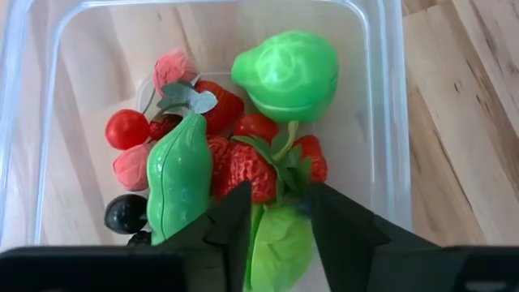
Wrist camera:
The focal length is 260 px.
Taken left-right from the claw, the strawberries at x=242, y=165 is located two centimetres left.
